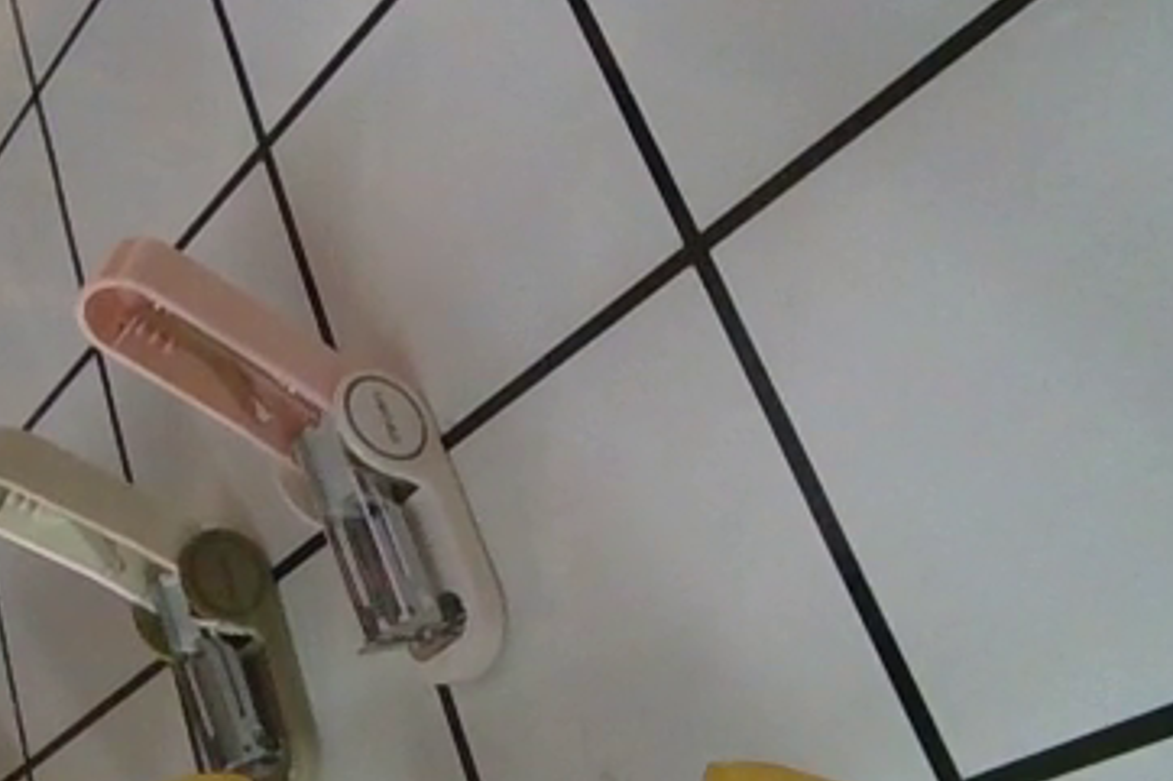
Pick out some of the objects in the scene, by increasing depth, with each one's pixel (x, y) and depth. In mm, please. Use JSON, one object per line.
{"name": "pink object", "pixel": [160, 312], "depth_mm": 259}
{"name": "pink folding device", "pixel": [354, 445], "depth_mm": 264}

